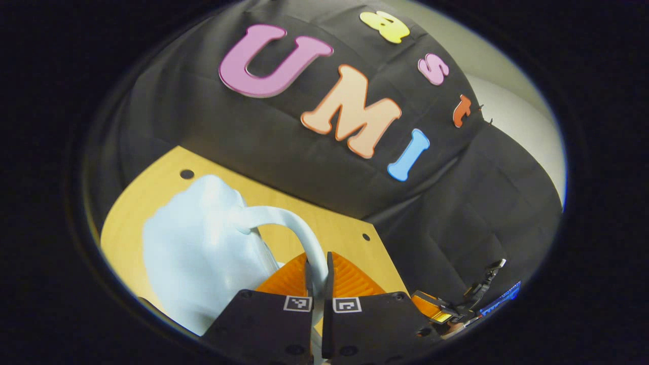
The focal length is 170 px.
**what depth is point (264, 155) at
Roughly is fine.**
22in.

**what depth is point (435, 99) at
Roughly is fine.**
21in.

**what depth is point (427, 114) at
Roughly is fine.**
23in.

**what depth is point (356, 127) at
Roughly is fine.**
21in.

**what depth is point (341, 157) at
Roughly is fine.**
24in.

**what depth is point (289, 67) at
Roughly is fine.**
14in.

